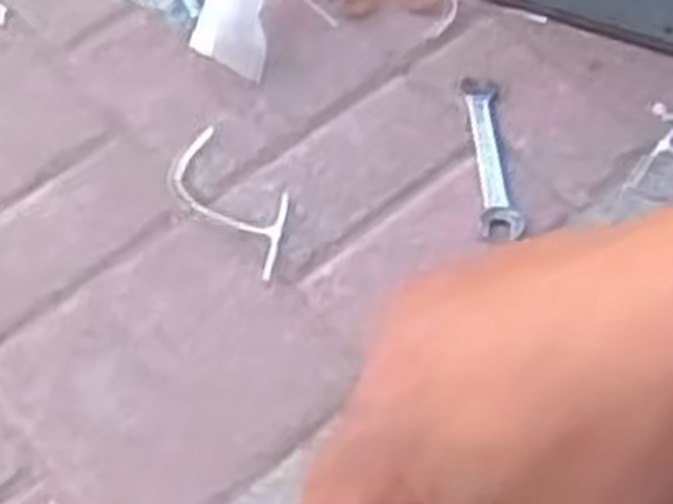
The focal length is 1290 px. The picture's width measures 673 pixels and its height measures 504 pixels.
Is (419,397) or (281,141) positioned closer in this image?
(419,397)

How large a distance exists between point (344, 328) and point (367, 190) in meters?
0.117

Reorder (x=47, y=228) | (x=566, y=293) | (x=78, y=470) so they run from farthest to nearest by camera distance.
(x=47, y=228) > (x=78, y=470) > (x=566, y=293)

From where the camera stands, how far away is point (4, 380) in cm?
92.2

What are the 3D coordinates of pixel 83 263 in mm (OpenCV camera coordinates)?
(-178, 7, 969)

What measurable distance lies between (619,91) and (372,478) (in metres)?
0.773

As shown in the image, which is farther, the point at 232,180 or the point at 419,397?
the point at 232,180

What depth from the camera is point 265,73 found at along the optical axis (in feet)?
3.451

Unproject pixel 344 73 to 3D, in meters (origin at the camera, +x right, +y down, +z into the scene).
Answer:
(0.007, -0.146, 1.062)

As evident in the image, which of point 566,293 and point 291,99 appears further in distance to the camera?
point 291,99

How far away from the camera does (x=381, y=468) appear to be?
12.00 inches

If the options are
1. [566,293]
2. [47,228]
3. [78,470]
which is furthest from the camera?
[47,228]

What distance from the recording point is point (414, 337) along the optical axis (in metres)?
0.304

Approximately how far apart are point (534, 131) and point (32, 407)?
415 millimetres

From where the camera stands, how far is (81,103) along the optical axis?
1.071 meters

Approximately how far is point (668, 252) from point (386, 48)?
2.619ft

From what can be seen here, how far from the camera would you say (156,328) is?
94.4 centimetres

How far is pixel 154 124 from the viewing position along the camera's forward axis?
1048mm

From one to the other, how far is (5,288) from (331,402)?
0.807ft

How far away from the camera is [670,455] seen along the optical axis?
11.15 inches

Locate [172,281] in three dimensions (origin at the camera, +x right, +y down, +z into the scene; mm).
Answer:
(-115, 20, 960)

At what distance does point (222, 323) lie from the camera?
943mm

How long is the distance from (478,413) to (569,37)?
815mm
